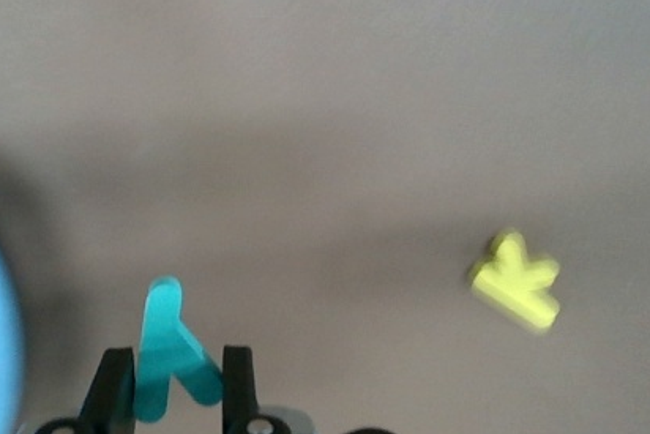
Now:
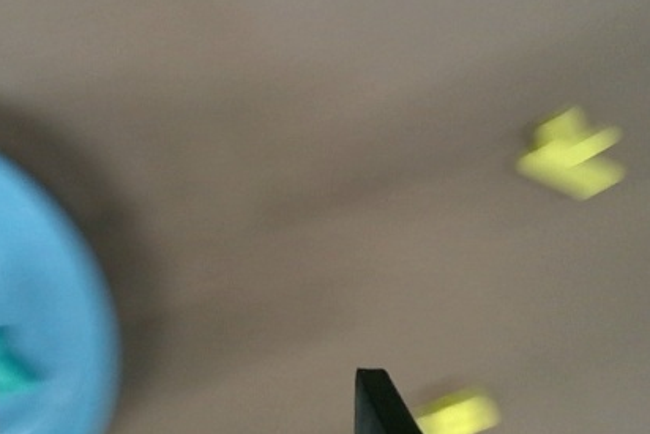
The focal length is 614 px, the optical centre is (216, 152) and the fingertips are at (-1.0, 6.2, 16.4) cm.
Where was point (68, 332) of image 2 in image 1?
out of view
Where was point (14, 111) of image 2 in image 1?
out of view
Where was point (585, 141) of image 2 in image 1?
[530, 268]
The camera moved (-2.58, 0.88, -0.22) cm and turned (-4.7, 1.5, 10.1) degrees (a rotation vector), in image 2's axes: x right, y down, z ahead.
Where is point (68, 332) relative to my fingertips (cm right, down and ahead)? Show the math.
Match in image 1: out of view, so can't triangulate
Estimated depth ~ 26.0 cm
Right of the camera = (x - centre x) * depth / focal length = (68 - 216) * 26.0 / 614 = -6.3 cm
Down from the camera = (y - centre y) * depth / focal length = (332 - 152) * 26.0 / 614 = 7.6 cm
From the fingertips = (right, down, depth) - fingertips = (-6.3, 7.6, 26.0) - (-1.0, 6.2, 16.4) = (-5.3, 1.4, 9.6) cm
Between the fingers? no
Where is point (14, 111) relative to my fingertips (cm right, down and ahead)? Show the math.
Match in image 1: out of view, so can't triangulate
Estimated depth ~ 24.4 cm
Right of the camera = (x - centre x) * depth / focal length = (14 - 216) * 24.4 / 614 = -8.0 cm
Down from the camera = (y - centre y) * depth / focal length = (111 - 152) * 24.4 / 614 = -1.6 cm
From the fingertips = (right, down, depth) - fingertips = (-8.0, -1.6, 24.4) - (-1.0, 6.2, 16.4) = (-7.0, -7.8, 8.0) cm
Between the fingers? no
